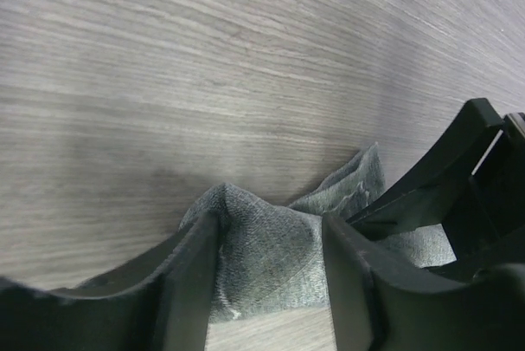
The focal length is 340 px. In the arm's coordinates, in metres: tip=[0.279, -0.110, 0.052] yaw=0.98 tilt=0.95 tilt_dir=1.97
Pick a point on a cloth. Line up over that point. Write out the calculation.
Cloth: at (270, 263)
Spot straight below the gripper: (246, 212)
Gap right in the picture ≈ 0.007 m
Gap up in the picture ≈ -0.024 m
Picture right, in the arm's axes = (cos(yaw), sin(yaw)) = (cos(0.98), sin(0.98)) = (0.557, 0.830)
Picture up, in the arm's axes = (-sin(yaw), cos(yaw)) = (-0.830, 0.557)
Move = gap right × picture right + gap up × picture up = 0.007 × (0.557, 0.830) + (-0.024) × (-0.830, 0.557) = (0.024, -0.008) m
Goal = tip + move = (0.279, -0.110) + (0.024, -0.008) = (0.303, -0.118) m
Length of the move = √(0.024² + (-0.008)²) = 0.025 m
Lined up before the move (within 0.02 m)? 0.025 ≥ 0.02, so no
